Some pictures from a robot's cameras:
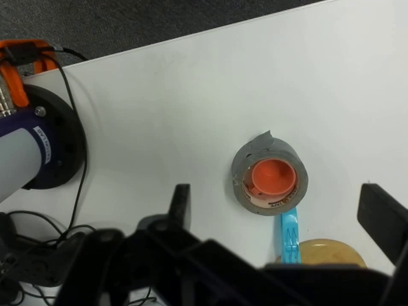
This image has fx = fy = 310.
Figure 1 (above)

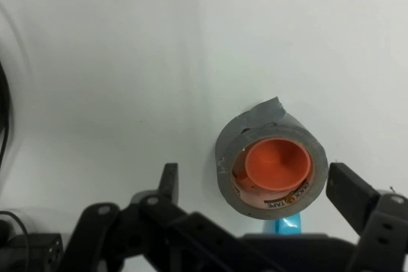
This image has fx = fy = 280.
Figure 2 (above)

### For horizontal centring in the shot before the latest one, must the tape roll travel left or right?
left

